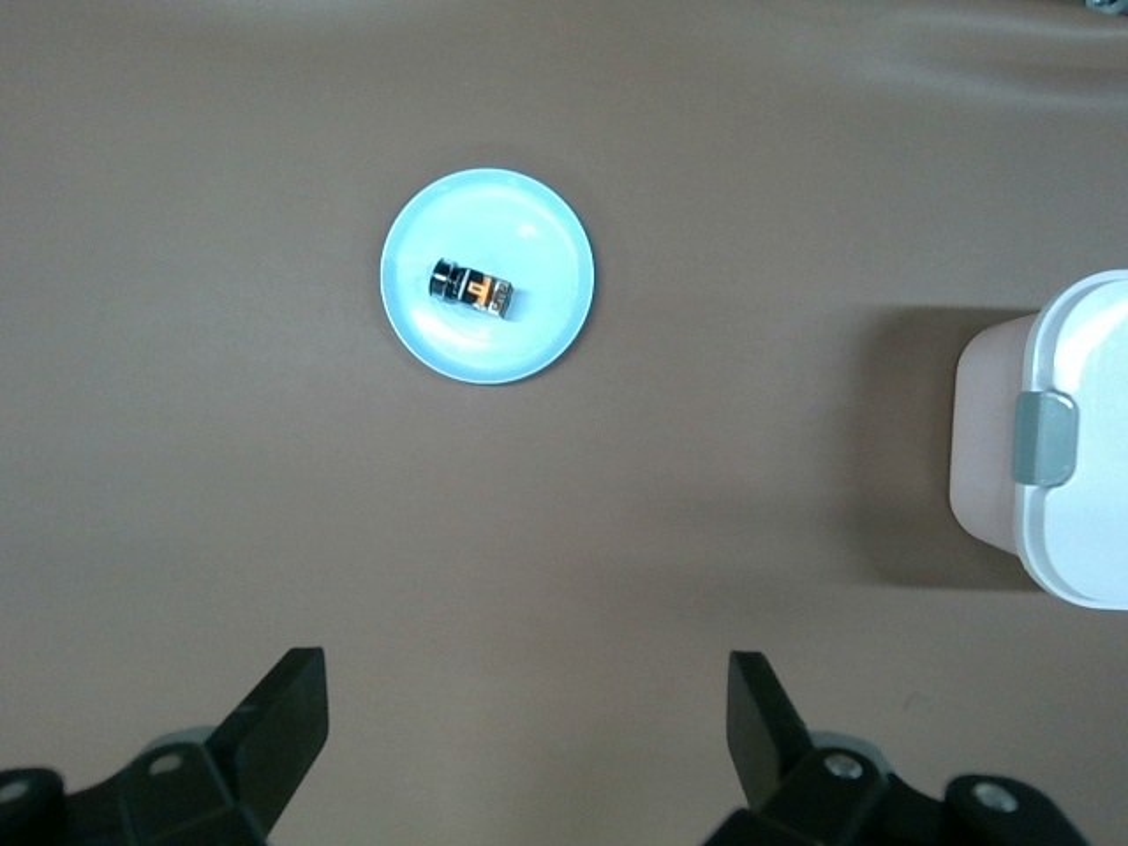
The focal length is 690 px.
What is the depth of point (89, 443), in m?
0.611
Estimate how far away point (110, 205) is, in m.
0.603
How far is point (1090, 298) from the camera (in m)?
0.464
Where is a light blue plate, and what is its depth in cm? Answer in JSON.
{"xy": [503, 224], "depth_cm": 60.4}
